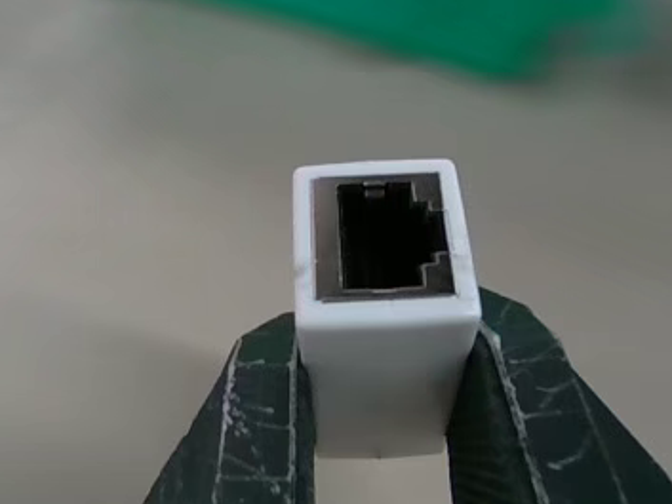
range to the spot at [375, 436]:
9.1 cm
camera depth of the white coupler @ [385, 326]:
7.7 cm
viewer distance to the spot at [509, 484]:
6.5 cm
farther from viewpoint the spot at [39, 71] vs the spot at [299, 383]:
the spot at [39, 71]
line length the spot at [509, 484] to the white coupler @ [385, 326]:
2.0 cm
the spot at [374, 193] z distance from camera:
8.7 cm
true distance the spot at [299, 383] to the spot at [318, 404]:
1.0 cm
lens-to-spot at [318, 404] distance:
8.6 cm
